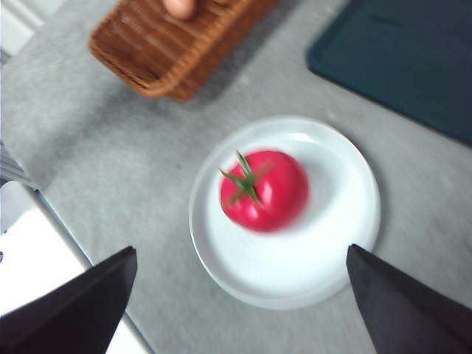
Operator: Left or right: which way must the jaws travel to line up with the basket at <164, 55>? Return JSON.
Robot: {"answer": "left"}
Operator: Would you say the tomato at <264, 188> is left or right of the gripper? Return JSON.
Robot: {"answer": "right"}
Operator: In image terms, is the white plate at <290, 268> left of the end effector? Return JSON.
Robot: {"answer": false}
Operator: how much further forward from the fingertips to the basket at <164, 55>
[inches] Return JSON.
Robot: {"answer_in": 16.1}
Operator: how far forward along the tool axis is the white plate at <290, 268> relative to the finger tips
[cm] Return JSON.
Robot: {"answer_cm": 15.1}
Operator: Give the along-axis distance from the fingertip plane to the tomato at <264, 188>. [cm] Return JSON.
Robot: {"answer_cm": 15.1}
